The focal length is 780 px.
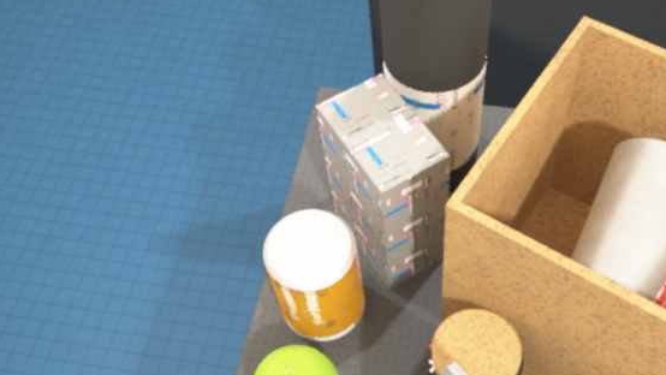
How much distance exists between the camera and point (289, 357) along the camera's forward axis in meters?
0.62

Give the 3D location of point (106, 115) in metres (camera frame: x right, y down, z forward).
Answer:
(-0.479, -0.151, 1.710)

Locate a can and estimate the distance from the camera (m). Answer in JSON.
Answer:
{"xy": [315, 273], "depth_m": 0.605}

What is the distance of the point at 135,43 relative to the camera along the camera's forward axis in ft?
5.98

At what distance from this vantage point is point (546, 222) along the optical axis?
0.73 meters

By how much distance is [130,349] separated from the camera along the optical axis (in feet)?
4.59

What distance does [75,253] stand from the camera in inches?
60.03

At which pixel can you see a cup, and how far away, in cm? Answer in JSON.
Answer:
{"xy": [648, 214], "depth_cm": 52.2}

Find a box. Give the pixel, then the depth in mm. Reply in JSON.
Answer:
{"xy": [386, 178], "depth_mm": 584}

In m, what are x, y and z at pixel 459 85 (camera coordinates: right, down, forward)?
(0.104, -0.083, 0.633)

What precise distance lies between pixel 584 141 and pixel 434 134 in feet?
0.44

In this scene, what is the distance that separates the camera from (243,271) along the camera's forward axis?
146.5 centimetres

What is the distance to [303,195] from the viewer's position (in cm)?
78.0

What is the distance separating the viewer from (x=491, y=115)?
81.2cm
